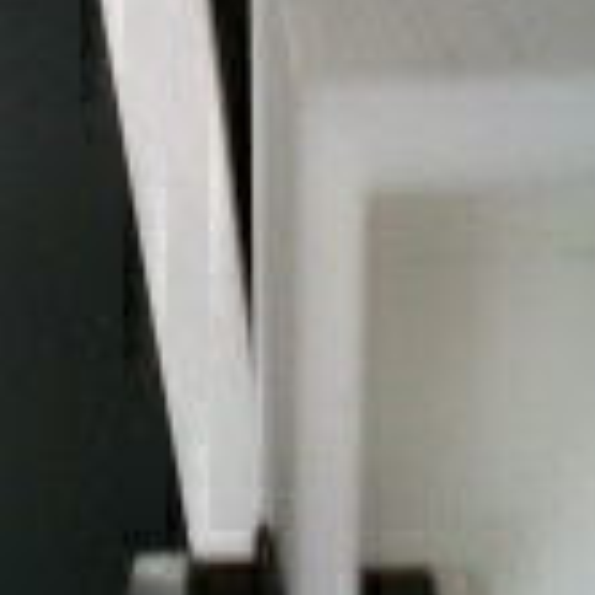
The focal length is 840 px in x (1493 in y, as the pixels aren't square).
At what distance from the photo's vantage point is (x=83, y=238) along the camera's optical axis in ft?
0.700

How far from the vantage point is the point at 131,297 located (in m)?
0.221

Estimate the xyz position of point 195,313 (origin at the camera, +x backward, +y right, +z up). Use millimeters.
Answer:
(-190, -23, -2)

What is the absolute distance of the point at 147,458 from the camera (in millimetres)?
237

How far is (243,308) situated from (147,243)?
0.024 meters

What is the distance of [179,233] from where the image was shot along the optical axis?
0.599ft

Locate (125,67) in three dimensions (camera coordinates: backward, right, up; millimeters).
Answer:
(-169, -35, 26)

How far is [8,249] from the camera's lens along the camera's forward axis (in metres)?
0.212

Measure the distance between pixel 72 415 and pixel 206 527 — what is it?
0.046 metres

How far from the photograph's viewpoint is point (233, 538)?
8.30 inches

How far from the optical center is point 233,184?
0.594 ft

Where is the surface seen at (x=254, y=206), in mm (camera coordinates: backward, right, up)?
(-187, -10, 11)

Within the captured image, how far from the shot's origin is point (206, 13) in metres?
0.168

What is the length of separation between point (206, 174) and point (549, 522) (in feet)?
0.265

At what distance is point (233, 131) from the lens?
180 mm
